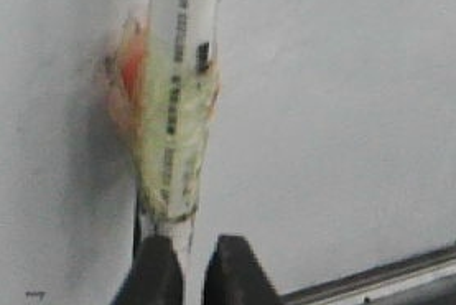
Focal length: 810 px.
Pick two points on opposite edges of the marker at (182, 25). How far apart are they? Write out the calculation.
Real size ≈ 1.5 cm
Opposite edges: (148, 22), (215, 28)
Apparent size = √((215 − 148)² + (28 − 22)²) = 67 px
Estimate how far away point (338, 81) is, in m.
0.235
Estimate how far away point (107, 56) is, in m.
0.188
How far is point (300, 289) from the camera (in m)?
0.268
